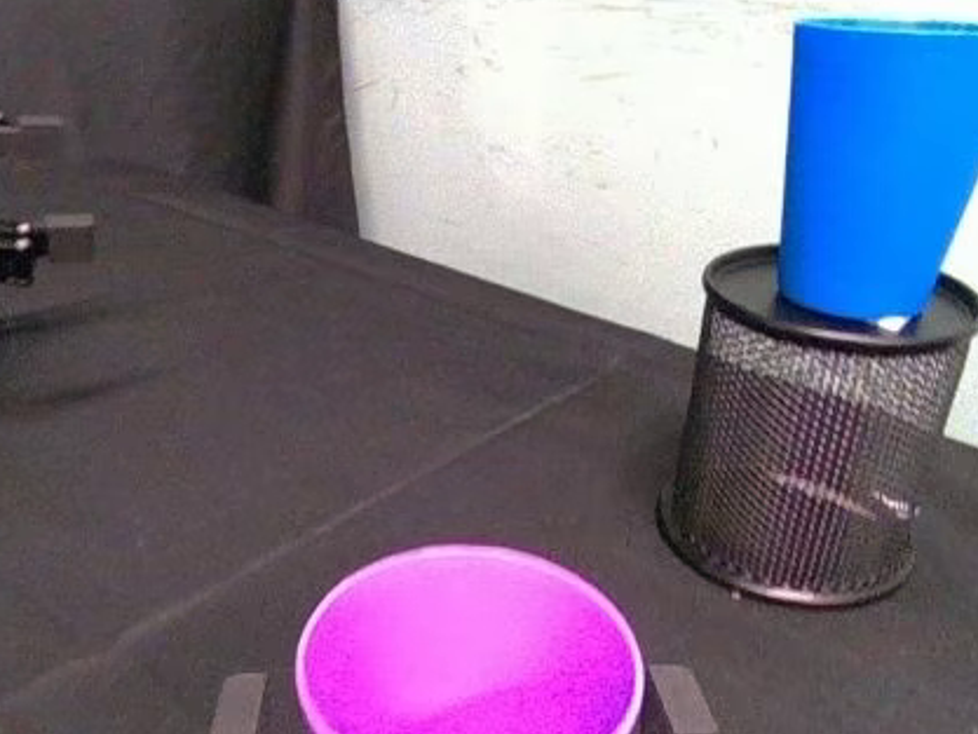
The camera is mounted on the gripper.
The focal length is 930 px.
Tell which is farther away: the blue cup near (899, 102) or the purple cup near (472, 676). That would be the blue cup.
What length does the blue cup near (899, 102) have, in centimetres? It comes to about 8.4 centimetres.
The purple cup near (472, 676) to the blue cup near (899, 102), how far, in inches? Just about 7.6 inches.
